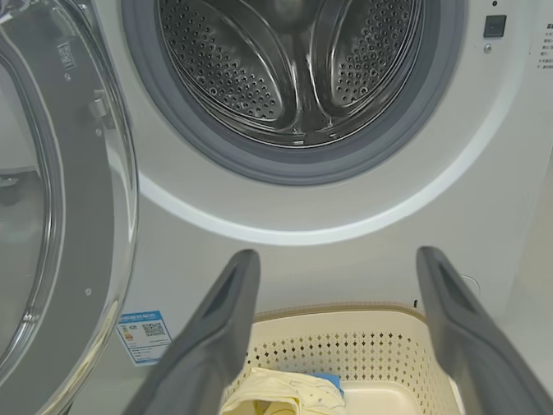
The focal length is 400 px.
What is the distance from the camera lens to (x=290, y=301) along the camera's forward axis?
1.860 ft

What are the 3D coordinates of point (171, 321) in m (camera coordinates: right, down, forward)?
(-0.145, 0.162, 0.579)

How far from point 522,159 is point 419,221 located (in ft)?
0.484

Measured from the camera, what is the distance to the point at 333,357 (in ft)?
1.835

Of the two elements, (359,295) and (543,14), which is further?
(359,295)

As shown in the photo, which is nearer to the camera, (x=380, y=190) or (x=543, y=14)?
(x=543, y=14)

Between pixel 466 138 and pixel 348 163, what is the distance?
147 mm

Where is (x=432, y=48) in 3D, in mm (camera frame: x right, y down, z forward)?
(167, -171, 416)

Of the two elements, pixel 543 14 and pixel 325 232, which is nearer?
pixel 543 14

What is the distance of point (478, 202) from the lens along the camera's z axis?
49.1cm

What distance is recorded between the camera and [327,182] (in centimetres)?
48.9

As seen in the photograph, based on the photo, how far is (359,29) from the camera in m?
0.711

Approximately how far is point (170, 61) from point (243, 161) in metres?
0.129

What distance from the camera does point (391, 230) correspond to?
0.508 meters

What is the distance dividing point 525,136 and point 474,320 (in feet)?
1.518

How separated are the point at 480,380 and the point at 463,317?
1.4cm

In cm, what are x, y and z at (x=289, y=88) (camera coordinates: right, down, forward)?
(2.7, -23.1, 79.6)

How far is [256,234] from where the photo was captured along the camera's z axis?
1.686 feet

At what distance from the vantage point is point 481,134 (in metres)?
0.453

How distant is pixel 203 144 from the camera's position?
464 mm

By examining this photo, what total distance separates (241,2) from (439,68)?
0.453m
